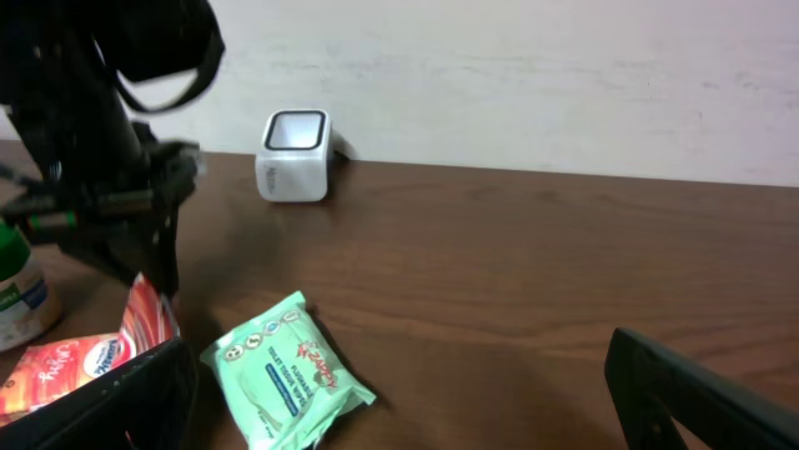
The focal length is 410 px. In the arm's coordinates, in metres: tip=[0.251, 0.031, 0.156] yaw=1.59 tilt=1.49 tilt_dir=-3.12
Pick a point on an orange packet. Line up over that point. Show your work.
Orange packet: at (63, 364)
Spot straight below the gripper: below the picture
Error right in the picture: about -0.229 m
Error up in the picture: about 0.122 m
Picture right, in the arm's axes = (cos(yaw), sin(yaw)) = (cos(1.59), sin(1.59)) = (-0.019, 1.000)
Picture up, in the arm's axes = (-sin(yaw), cos(yaw)) = (-1.000, -0.019)
Move = error right * picture right + error up * picture up = -0.229 * (-0.019, 1.000) + 0.122 * (-1.000, -0.019) = (-0.118, -0.231) m
Goal = tip + move = (0.251, 0.031) + (-0.118, -0.231) = (0.133, -0.200) m
Length of the move = sqrt((-0.118)^2 + (-0.231)^2) = 0.259 m
Lined up before moving (within 0.02 m)? 0.259 >= 0.02, so no
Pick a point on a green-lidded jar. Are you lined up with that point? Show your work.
Green-lidded jar: at (29, 301)
Spot straight below the gripper: below the picture
Error right in the picture: about -0.290 m
Error up in the picture: about 0.176 m
Picture right, in the arm's axes = (cos(yaw), sin(yaw)) = (cos(1.59), sin(1.59)) = (-0.019, 1.000)
Picture up, in the arm's axes = (-sin(yaw), cos(yaw)) = (-1.000, -0.019)
Move = error right * picture right + error up * picture up = -0.290 * (-0.019, 1.000) + 0.176 * (-1.000, -0.019) = (-0.170, -0.293) m
Goal = tip + move = (0.251, 0.031) + (-0.170, -0.293) = (0.081, -0.262) m
Length of the move = sqrt((-0.170)^2 + (-0.293)^2) = 0.339 m
Lined up (within 0.02 m)? 0.339 >= 0.02, so no
